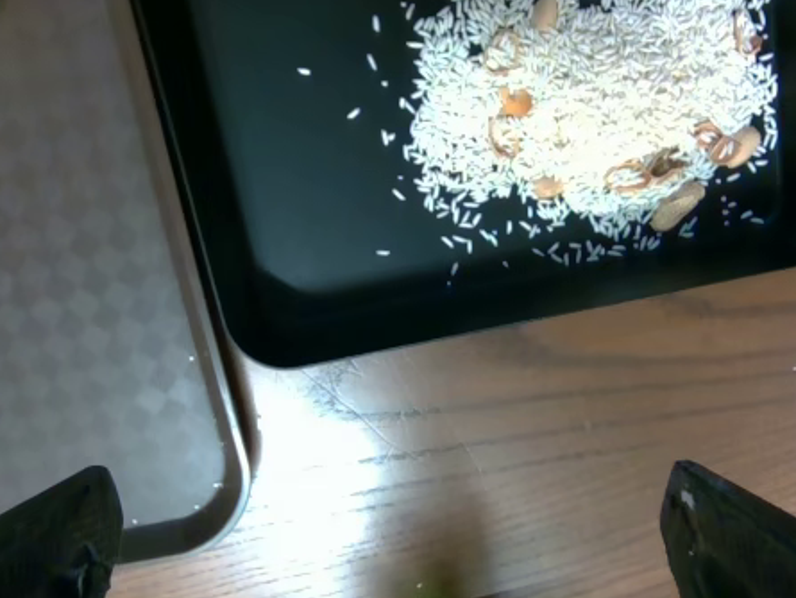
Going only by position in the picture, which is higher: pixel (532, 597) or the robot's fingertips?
the robot's fingertips

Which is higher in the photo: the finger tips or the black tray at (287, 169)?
the black tray at (287, 169)

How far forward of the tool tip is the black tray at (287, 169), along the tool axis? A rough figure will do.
about 0.19m

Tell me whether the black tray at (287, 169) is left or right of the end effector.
left

